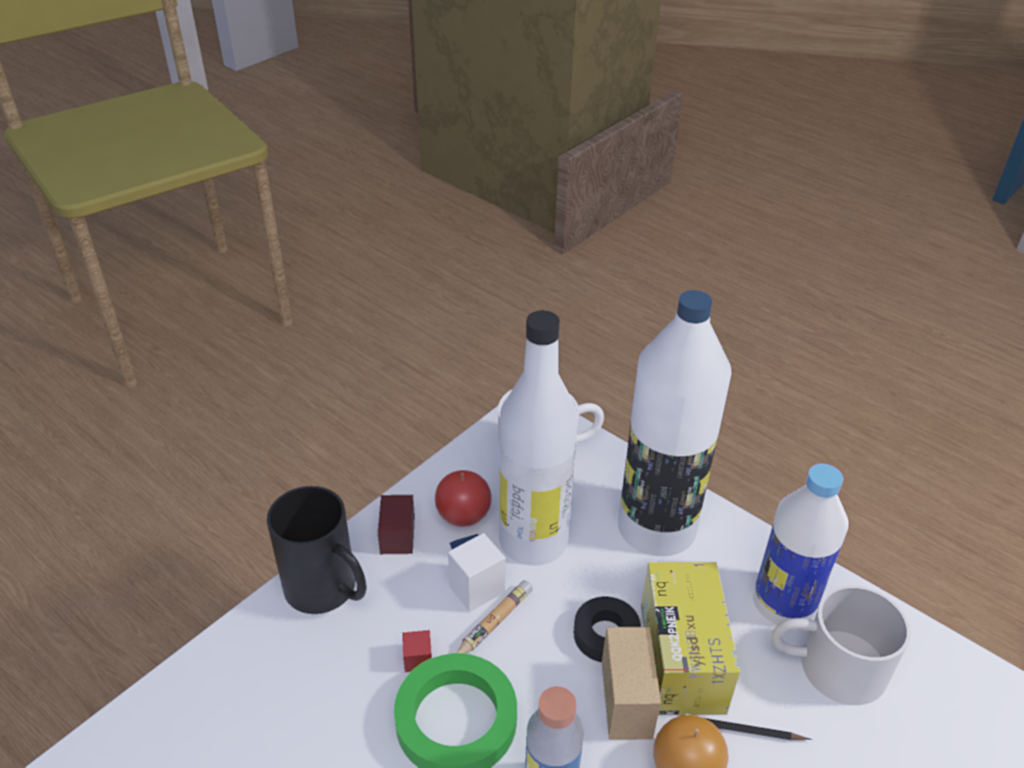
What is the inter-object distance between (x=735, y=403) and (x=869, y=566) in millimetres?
476

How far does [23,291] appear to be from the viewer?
2.412m

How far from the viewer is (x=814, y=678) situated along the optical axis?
930 mm

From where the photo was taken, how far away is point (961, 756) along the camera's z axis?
2.901ft

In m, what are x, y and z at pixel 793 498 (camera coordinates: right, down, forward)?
(0.264, 0.107, 0.914)

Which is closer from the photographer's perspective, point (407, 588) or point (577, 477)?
point (407, 588)

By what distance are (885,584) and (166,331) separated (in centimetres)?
166.0

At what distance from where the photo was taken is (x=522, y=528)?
1.003 m

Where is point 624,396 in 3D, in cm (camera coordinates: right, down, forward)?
(24.8, 2.8, 214.9)

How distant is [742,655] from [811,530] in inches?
6.09

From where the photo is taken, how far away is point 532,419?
911 millimetres

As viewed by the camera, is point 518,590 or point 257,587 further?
point 257,587

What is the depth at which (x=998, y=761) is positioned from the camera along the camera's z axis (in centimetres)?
88.1

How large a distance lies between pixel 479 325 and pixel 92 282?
0.854m

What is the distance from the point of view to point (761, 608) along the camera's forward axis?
3.259ft

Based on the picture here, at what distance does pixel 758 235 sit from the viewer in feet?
8.682

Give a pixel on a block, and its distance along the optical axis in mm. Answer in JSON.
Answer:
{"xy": [416, 648], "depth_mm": 930}

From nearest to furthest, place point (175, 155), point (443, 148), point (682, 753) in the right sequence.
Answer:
point (682, 753) → point (175, 155) → point (443, 148)

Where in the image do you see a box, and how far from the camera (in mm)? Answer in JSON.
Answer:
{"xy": [630, 684], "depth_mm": 864}
